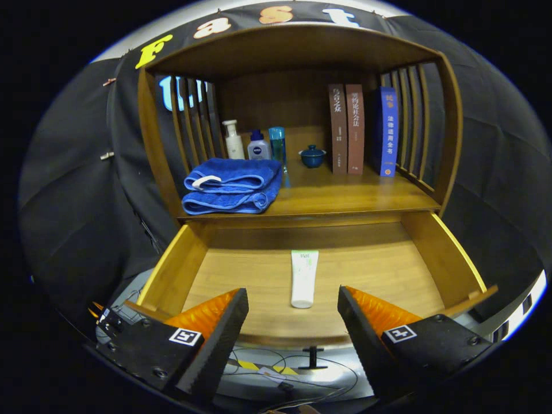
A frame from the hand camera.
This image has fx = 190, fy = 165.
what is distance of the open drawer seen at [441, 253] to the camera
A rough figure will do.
23 cm.
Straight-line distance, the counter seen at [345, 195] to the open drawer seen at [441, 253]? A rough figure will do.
23 cm.
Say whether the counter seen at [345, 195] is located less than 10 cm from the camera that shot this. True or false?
False.
